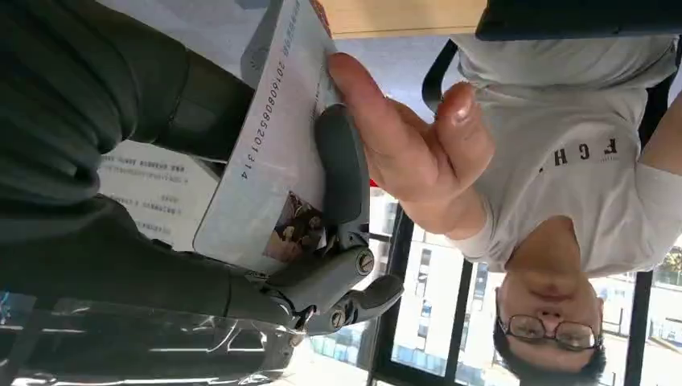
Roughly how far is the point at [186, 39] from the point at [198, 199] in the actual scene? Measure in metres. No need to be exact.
1.4 m.
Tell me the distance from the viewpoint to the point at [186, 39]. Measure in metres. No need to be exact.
2.4 m.
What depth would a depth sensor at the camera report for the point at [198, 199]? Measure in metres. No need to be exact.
3.2 m.
